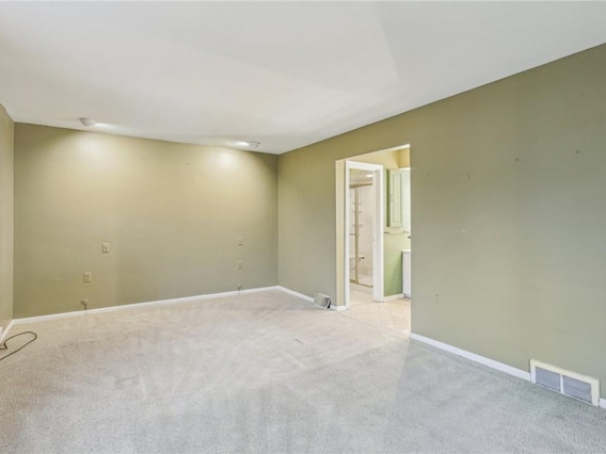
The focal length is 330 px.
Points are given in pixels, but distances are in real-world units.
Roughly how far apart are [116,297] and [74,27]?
3.66m

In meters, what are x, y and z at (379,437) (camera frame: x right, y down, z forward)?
(0.45, 1.24, 1.95)

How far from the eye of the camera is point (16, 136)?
4.10 meters

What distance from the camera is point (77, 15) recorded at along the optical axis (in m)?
1.95

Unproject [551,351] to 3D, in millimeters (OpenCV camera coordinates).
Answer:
(1900, 952, 2540)

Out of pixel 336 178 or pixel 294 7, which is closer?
pixel 294 7

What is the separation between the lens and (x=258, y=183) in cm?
588

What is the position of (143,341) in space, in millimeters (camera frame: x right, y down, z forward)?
(-1675, 1206, 3502)

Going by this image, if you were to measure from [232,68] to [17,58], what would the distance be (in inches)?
61.9

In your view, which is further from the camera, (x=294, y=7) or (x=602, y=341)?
(x=602, y=341)

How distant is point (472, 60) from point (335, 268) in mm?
3033

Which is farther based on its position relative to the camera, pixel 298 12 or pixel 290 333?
pixel 290 333

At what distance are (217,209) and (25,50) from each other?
3301mm

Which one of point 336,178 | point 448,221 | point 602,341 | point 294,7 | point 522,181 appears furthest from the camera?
point 336,178

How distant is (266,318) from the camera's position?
170 inches

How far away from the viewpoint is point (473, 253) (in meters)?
3.06

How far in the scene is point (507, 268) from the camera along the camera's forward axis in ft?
9.23

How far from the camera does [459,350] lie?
3170 millimetres

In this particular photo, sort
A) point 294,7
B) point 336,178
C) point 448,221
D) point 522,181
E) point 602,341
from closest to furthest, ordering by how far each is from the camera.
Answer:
point 294,7 < point 602,341 < point 522,181 < point 448,221 < point 336,178

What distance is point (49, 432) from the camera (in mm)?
2019

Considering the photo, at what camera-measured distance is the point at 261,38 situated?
2.20 metres

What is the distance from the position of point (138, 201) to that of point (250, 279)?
217 centimetres

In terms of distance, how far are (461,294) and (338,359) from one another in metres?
1.32
